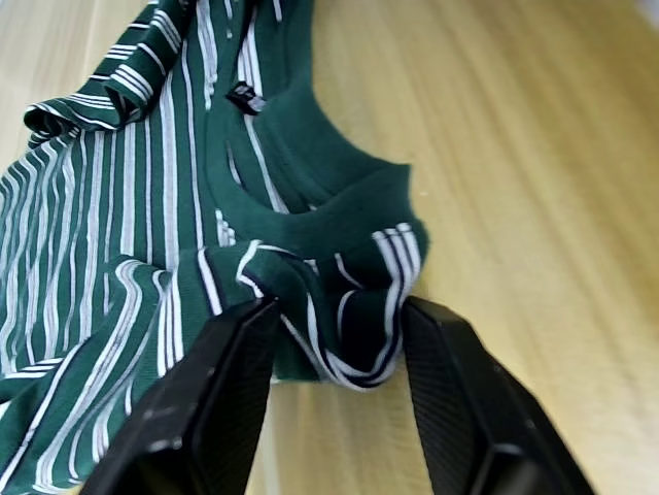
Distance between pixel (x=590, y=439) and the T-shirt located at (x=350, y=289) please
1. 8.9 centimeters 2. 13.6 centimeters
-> 1. 8.9 centimeters
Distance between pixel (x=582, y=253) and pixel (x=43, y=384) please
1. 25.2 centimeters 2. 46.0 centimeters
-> 1. 25.2 centimeters
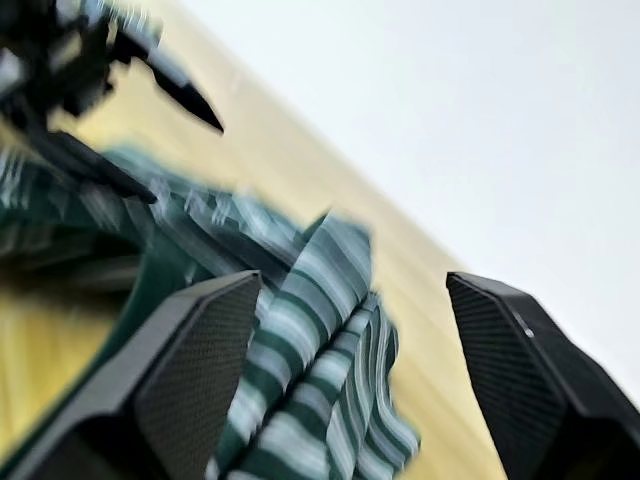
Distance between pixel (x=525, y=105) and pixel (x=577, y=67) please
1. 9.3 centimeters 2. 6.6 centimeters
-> 1. 9.3 centimeters
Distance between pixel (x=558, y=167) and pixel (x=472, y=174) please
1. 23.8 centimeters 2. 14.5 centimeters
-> 2. 14.5 centimeters
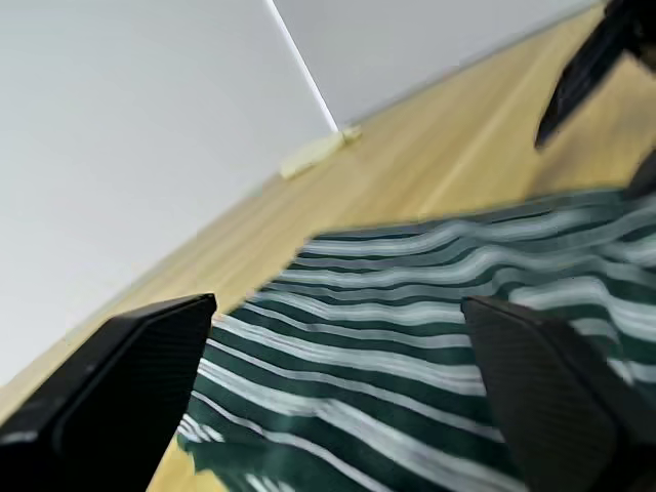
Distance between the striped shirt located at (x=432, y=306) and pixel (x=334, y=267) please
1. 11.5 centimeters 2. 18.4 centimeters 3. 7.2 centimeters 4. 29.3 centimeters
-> 1. 11.5 centimeters
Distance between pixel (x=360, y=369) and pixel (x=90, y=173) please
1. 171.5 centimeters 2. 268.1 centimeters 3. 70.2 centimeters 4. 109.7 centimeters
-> 3. 70.2 centimeters
